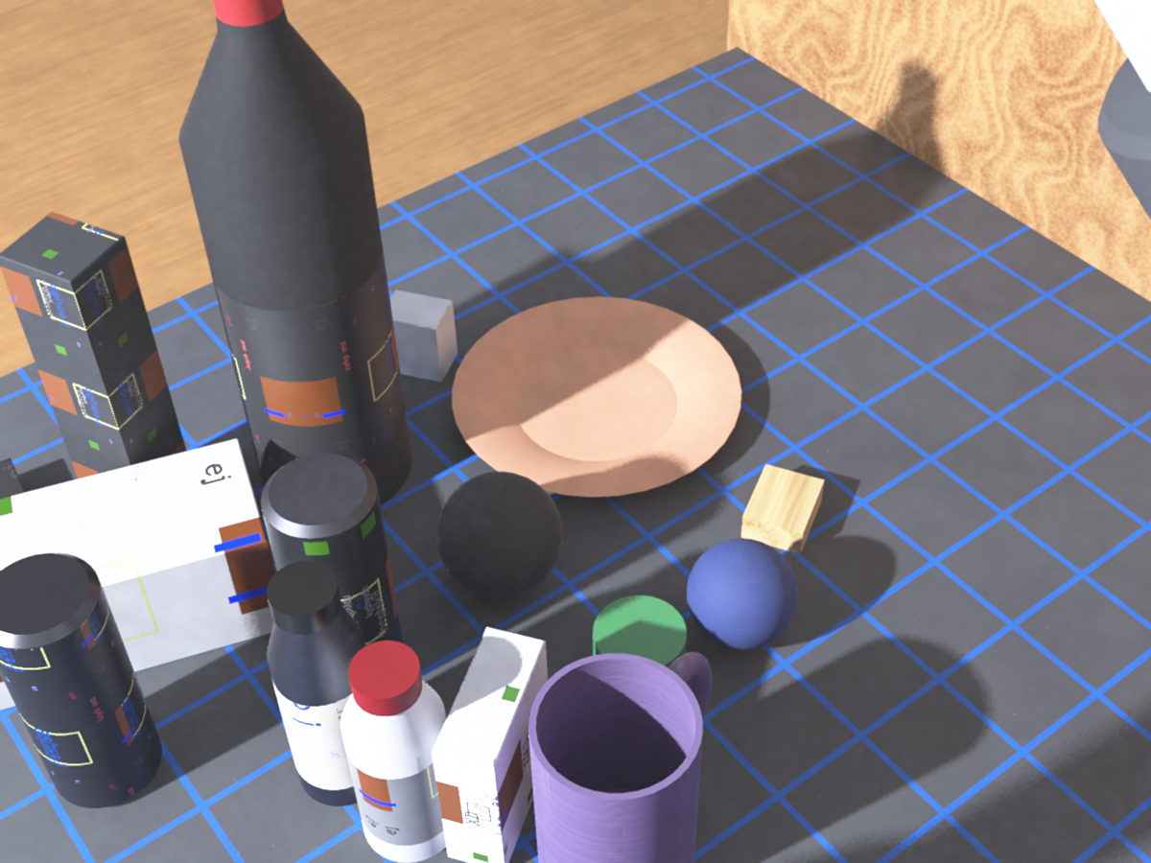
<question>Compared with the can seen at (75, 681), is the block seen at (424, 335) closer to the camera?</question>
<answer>No</answer>
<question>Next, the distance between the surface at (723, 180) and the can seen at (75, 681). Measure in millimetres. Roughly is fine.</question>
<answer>About 600 millimeters</answer>
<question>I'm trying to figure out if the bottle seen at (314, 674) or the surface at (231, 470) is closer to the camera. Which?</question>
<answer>The bottle seen at (314, 674)</answer>
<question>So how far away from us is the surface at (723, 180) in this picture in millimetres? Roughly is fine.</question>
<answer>About 1084 millimeters</answer>
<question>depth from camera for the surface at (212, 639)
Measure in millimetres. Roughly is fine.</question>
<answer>About 796 millimeters</answer>
